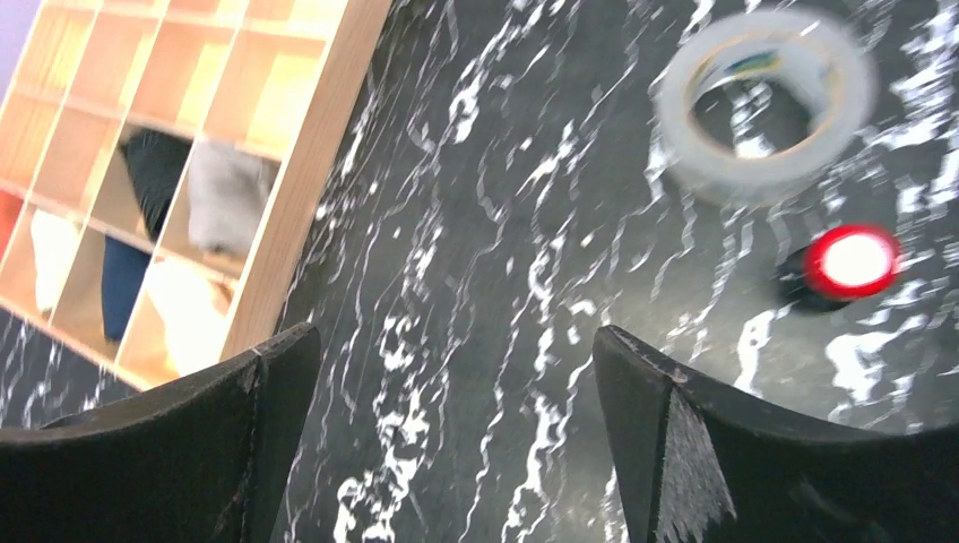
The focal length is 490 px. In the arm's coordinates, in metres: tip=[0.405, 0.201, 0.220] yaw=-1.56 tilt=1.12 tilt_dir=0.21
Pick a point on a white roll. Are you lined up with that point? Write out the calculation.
White roll: pixel (787, 45)
Spot straight below the gripper: (579, 359)
Offset right in the picture ~ 0.141 m
Offset up in the picture ~ 0.178 m
Picture right, in the arm's axes = (cos(yaw), sin(yaw)) = (cos(-1.56), sin(-1.56)) = (0.011, -1.000)
Picture up, in the arm's axes = (-sin(yaw), cos(yaw)) = (1.000, 0.011)
Move = offset right * picture right + offset up * picture up = 0.141 * (0.011, -1.000) + 0.178 * (1.000, 0.011) = (0.180, -0.139) m
Goal = tip + move = (0.405, 0.201) + (0.180, -0.139) = (0.585, 0.062) m
Length of the move = sqrt(0.180**2 + (-0.139)**2) = 0.227 m
Lined up (within 0.02 m)? 0.227 >= 0.02, so no
